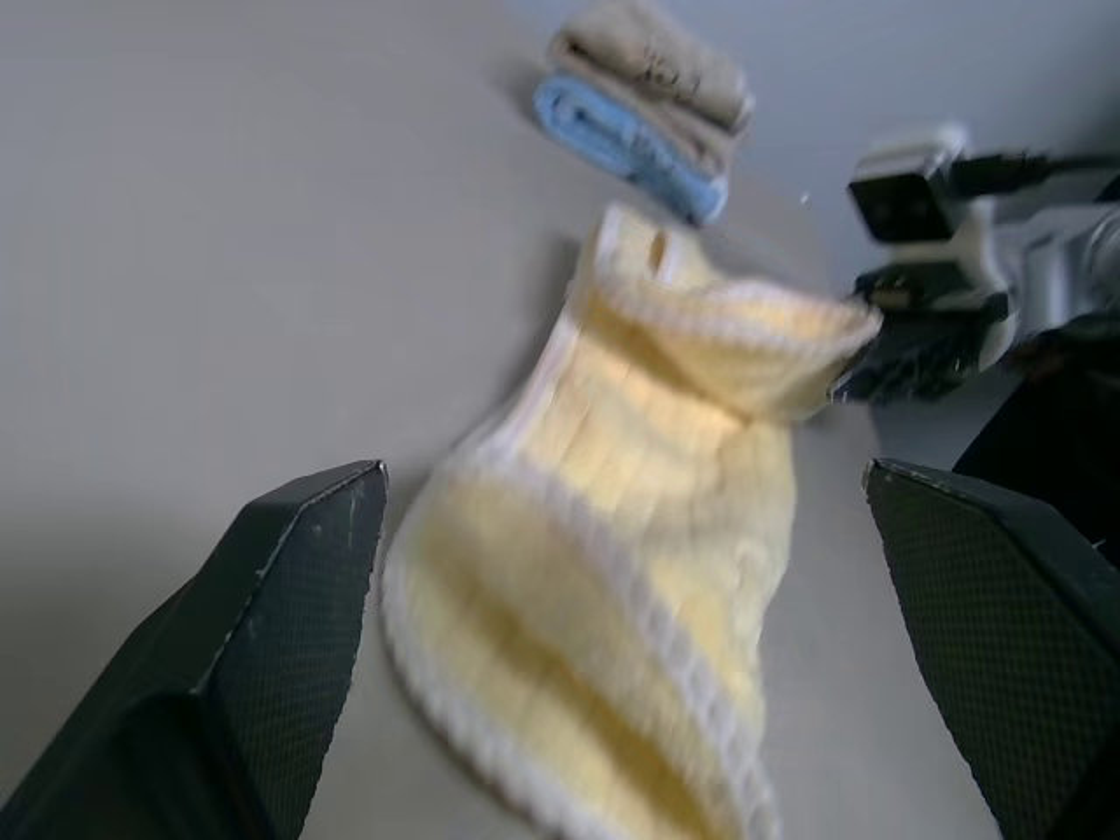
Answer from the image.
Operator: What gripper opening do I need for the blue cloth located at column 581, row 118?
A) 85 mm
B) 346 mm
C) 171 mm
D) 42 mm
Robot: D) 42 mm
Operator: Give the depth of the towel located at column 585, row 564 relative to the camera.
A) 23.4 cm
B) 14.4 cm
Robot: B) 14.4 cm
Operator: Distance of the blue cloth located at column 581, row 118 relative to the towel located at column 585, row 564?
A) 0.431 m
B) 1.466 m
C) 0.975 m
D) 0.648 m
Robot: A) 0.431 m
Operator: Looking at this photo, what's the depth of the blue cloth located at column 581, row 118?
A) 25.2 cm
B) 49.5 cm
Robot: B) 49.5 cm
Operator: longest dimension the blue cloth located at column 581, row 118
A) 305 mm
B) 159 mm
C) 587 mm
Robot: B) 159 mm
